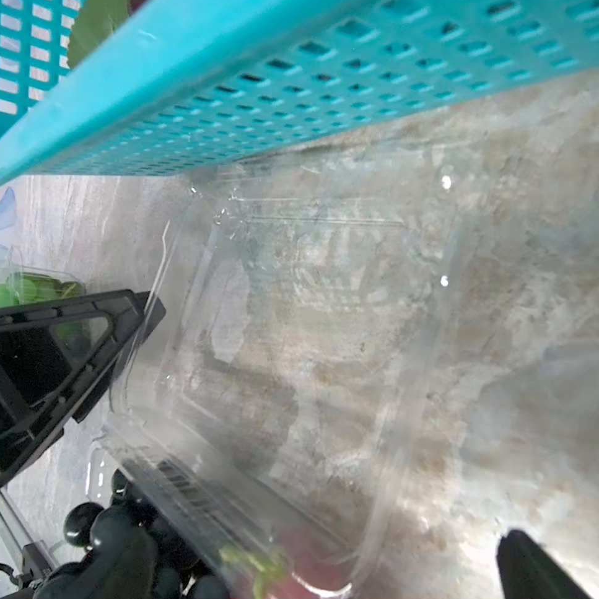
Please report the left/right offset of the teal perforated plastic basket near (231,58) from the gripper. Answer in cm.
My estimate is 2.1 cm to the left.
Which way is the container near (268,396) from the gripper, left or right?
It's left for the container near (268,396).
From what the wrist cam shows, up or down to be dead-on the teal perforated plastic basket near (231,58)?
Camera frame says up.
